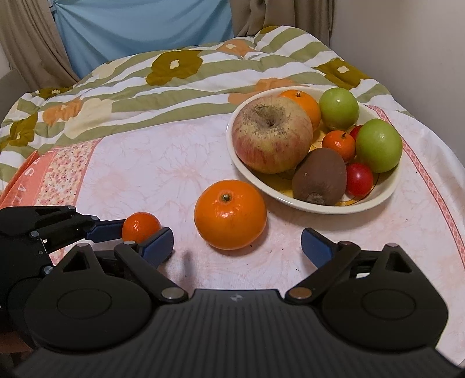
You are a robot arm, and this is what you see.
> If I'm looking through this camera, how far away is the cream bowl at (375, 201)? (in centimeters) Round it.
Around 16 cm
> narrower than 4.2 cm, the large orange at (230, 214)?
No
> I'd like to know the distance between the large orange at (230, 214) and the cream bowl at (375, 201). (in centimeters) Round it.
Around 12 cm
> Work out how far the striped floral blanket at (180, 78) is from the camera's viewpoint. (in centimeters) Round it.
Around 74 cm
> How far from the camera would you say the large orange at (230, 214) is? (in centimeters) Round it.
Around 16 cm
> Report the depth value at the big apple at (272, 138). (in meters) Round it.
Around 0.17 m
